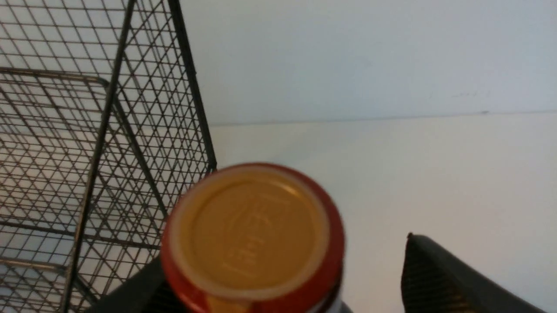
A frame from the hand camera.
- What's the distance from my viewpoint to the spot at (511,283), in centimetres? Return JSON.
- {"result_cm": 33.9}
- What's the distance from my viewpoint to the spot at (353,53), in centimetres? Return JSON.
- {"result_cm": 42.6}
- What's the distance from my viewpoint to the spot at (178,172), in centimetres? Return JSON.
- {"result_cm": 41.6}
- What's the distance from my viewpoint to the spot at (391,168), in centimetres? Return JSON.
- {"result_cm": 43.4}
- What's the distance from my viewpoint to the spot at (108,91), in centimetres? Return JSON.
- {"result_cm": 19.3}
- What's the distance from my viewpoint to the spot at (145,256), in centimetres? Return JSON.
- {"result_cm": 35.7}
